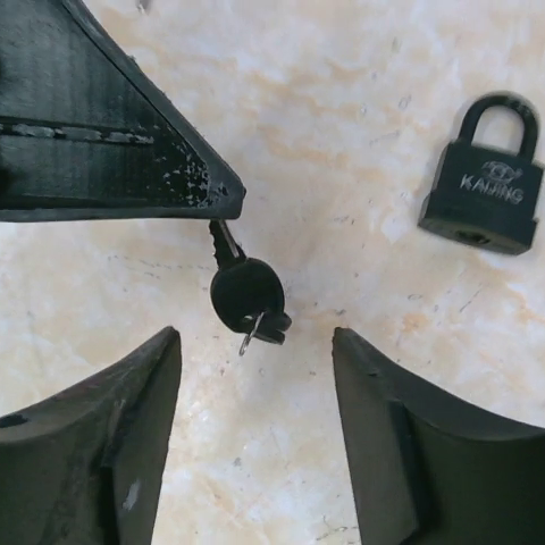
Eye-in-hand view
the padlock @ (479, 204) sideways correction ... Right: 0.111 m
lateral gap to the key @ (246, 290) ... Left: 0.005 m
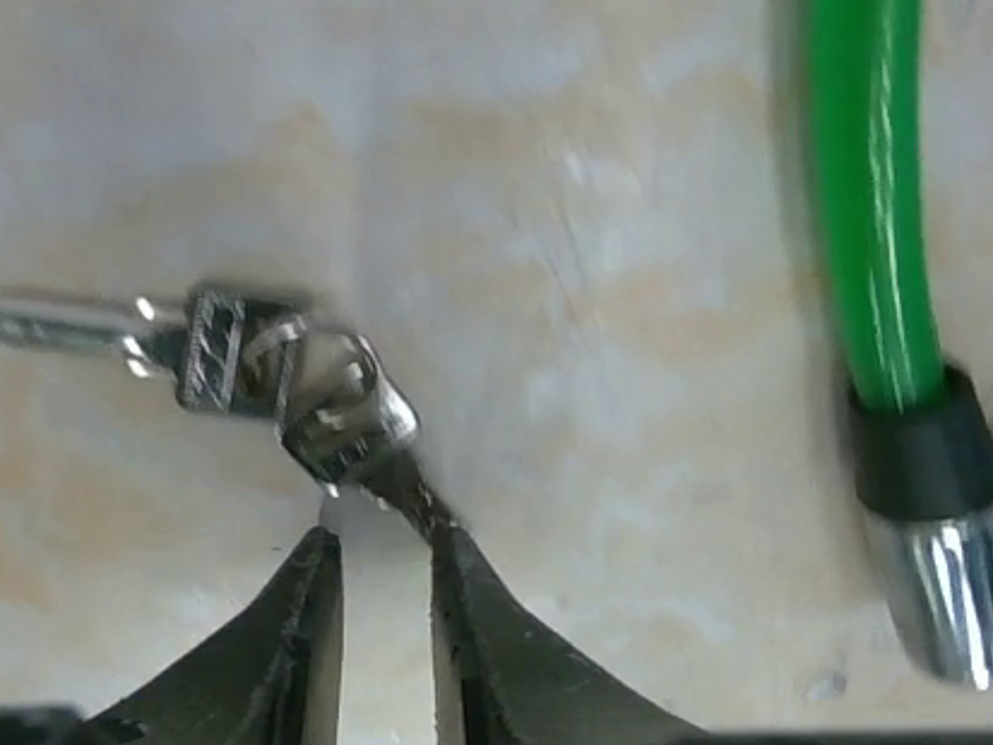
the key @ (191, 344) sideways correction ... Left: 0.028 m
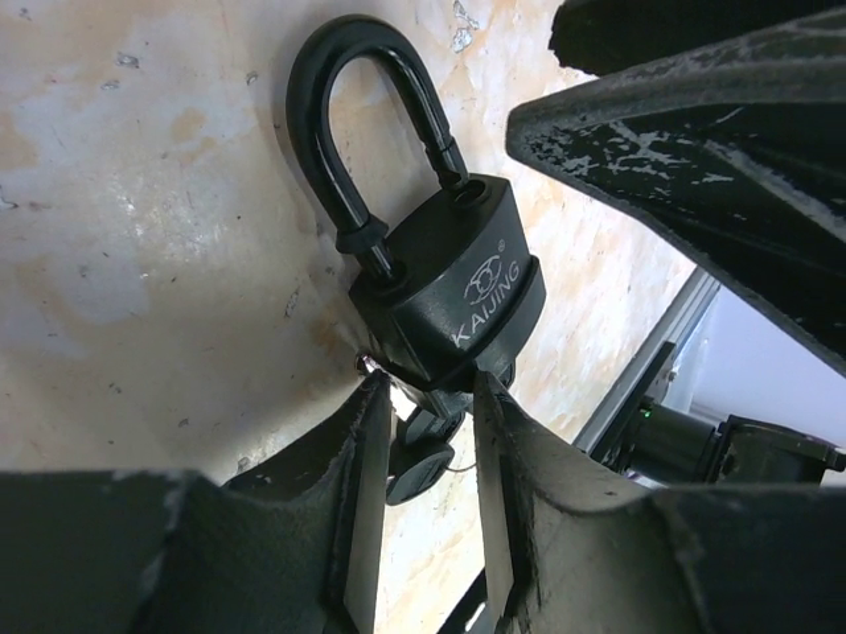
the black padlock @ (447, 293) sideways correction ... Right: 0.003 m
